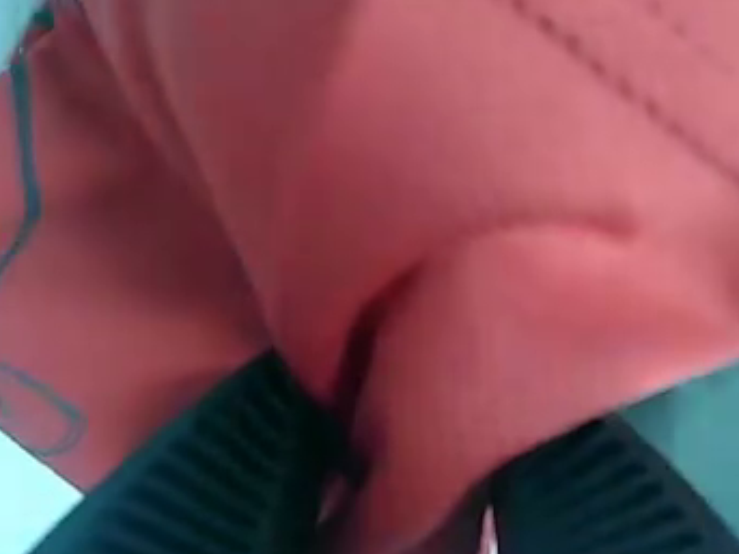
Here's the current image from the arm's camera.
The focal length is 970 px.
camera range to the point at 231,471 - 10 cm
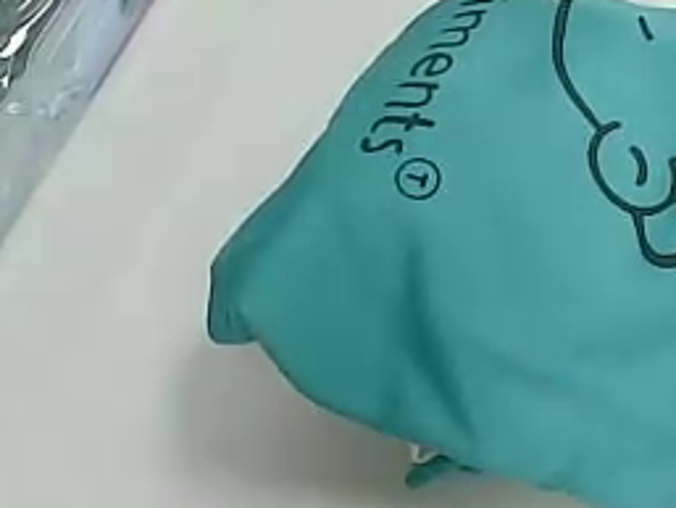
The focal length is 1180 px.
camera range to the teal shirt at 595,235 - 30 cm
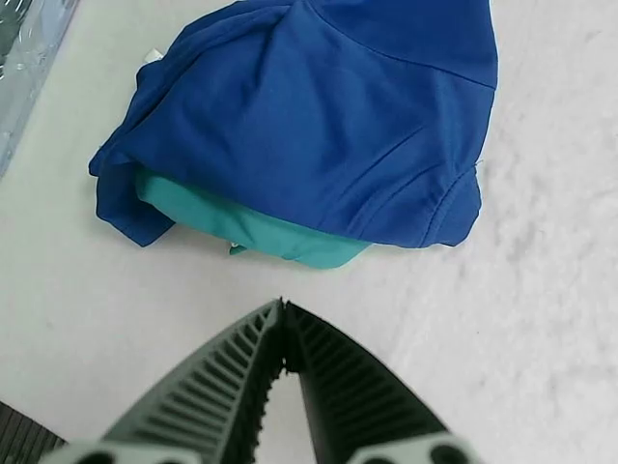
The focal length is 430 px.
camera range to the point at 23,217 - 36 cm
